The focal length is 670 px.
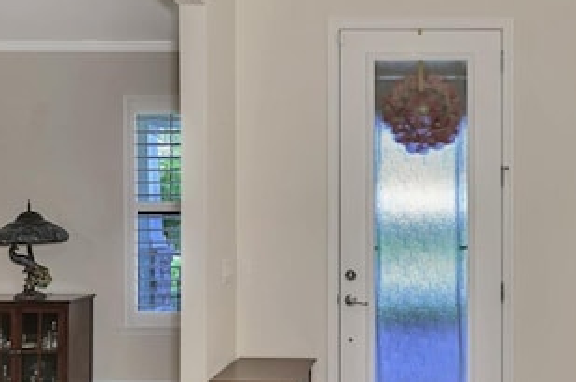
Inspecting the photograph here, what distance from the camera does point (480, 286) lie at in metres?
3.52

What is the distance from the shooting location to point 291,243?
145 inches

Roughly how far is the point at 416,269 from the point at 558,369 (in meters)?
0.95

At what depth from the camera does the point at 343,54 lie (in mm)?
3676

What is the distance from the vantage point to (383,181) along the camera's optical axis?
11.9 ft

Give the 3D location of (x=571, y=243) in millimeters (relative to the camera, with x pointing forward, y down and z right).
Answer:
(3438, 284, 1543)

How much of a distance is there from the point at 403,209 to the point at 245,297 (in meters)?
0.99

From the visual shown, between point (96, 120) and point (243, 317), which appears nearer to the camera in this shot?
point (243, 317)

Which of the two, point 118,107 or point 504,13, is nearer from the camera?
point 504,13

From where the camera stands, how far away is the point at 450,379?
3.54m

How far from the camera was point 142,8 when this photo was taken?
4.56m

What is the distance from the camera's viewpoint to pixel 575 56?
346 cm

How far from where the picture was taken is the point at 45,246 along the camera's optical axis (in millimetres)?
5580

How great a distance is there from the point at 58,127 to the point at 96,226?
0.82 meters

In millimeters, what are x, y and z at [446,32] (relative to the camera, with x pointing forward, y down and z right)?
(3586, -871, 872)

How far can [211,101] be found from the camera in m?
3.32

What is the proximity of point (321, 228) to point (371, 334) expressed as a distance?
2.12 ft

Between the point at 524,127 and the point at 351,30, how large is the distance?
1.09m

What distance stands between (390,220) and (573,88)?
48.7 inches

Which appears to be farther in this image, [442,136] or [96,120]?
[96,120]

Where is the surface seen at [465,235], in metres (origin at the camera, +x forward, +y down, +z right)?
(3.55, 0.25, 0.97)
